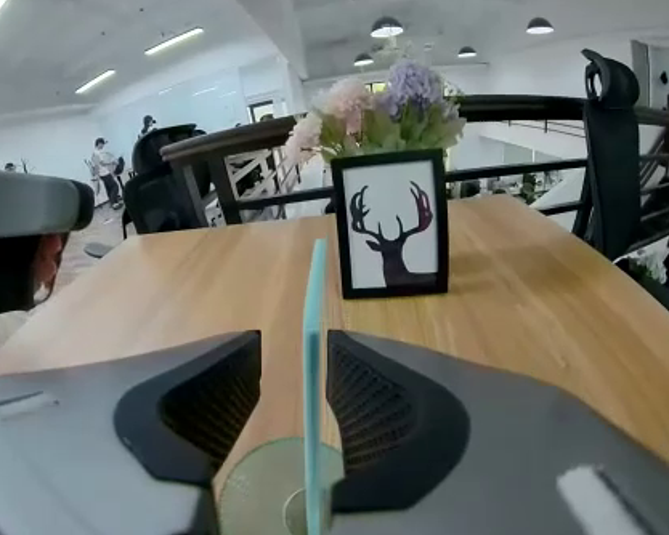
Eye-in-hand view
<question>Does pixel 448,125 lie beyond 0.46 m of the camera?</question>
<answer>no</answer>
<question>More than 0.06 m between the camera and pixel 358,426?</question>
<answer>yes</answer>
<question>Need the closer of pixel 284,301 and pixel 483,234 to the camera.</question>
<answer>pixel 284,301</answer>
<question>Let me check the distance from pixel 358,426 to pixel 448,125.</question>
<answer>0.322 m</answer>
